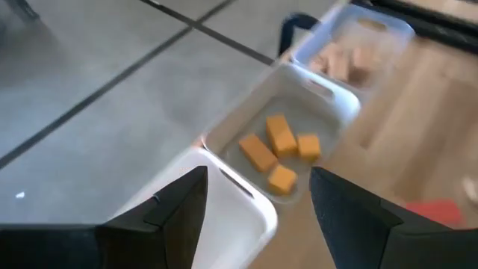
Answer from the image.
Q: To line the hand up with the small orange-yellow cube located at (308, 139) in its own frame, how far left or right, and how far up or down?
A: It's 8.9 centimeters right and 7.1 centimeters down in the gripper's frame.
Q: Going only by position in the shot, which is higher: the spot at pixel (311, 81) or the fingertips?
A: In the shot, the spot at pixel (311, 81) appears higher than the fingertips.
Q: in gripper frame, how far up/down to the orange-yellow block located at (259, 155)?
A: For the arm to point straight at the orange-yellow block located at (259, 155), its up/down shift in the tool frame is 9.4 centimeters down.
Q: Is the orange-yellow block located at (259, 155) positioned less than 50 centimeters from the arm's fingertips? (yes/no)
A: yes
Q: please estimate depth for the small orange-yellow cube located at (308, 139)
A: 35.9 centimeters, roughly.
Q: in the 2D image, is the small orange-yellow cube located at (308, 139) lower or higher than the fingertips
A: The small orange-yellow cube located at (308, 139) is higher in the 2D image.
